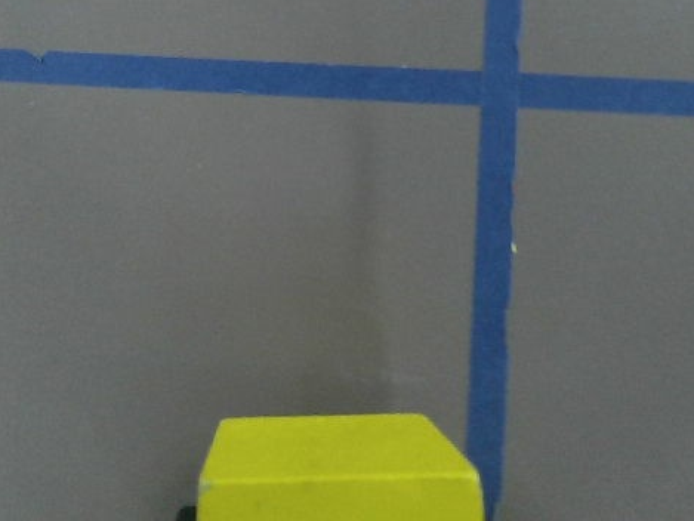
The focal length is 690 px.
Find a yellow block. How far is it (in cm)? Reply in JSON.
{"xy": [338, 468], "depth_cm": 14.1}
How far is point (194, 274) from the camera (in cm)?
19.5
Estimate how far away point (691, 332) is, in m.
0.18
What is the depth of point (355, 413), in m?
0.19
